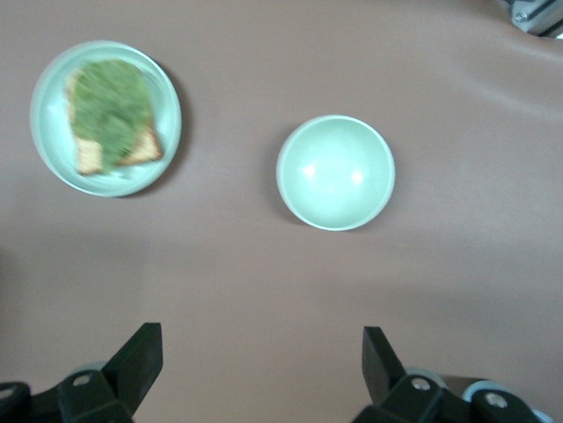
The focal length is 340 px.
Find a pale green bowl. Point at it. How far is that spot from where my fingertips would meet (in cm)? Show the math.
Where the fingertips would meet: at (262, 344), depth ≈ 16.4 cm
Pale green bowl: at (335, 172), depth ≈ 44.0 cm
Ahead = object depth - fingertip depth = 44.0 - 16.4 = 27.6 cm
Right of the fingertips ≈ 7.6 cm
Down from the fingertips ≈ -11.8 cm
Distance = sqrt(ahead^2 + right^2 + down^2) = sqrt(27.6^2 + 7.6^2 + (-11.8)^2) = 31.0 cm
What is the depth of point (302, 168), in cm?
43.4
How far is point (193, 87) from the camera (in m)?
0.460
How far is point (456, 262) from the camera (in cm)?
45.3
